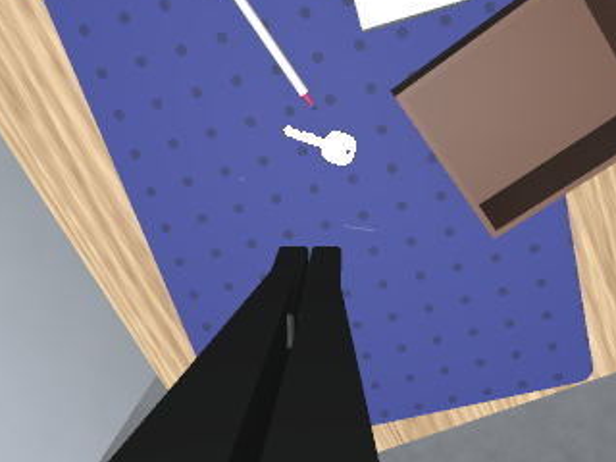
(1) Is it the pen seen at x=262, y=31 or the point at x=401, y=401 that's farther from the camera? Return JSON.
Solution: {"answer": "point at x=401, y=401"}
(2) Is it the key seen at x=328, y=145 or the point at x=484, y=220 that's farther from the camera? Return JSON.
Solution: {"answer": "key seen at x=328, y=145"}
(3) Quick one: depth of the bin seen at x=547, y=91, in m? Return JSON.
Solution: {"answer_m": 0.316}
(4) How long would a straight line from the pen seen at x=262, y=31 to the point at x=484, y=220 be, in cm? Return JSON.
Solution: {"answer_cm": 20.7}
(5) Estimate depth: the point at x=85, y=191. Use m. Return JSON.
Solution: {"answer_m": 0.397}
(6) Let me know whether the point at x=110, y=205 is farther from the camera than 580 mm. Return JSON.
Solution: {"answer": false}
